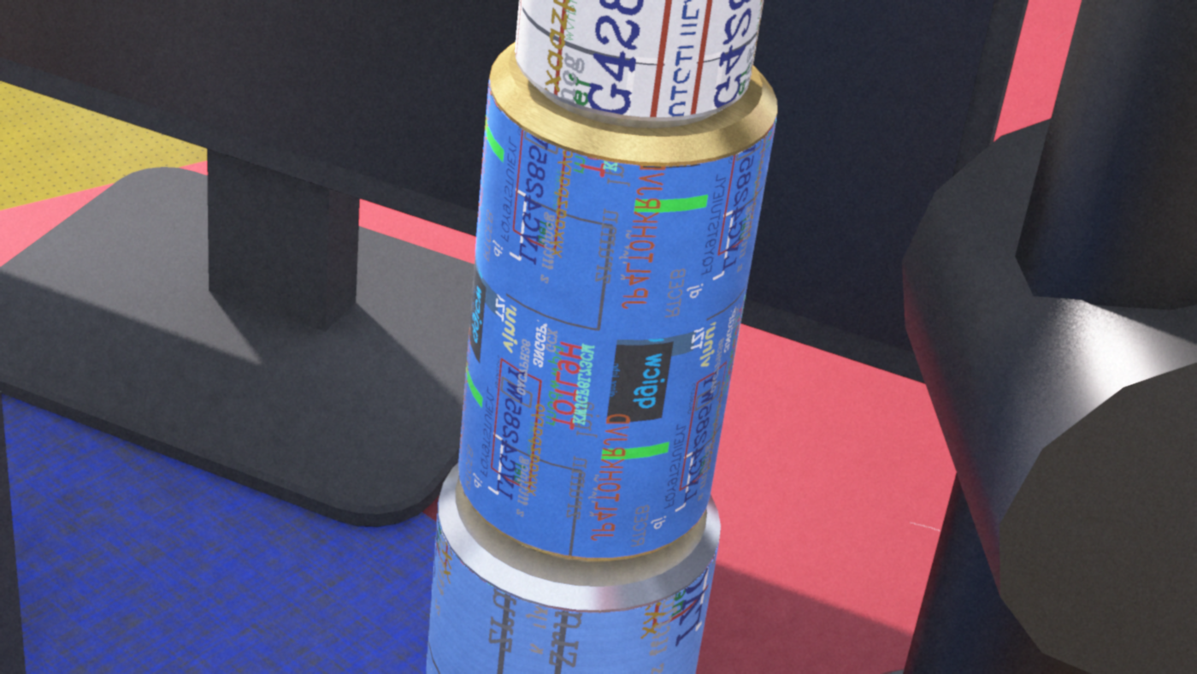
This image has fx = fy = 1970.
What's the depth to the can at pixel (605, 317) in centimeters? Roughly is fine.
45 centimetres.
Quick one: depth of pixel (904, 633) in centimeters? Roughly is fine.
70 centimetres.
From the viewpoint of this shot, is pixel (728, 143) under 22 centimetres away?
No.
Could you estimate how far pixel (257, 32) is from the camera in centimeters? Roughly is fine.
72 centimetres.
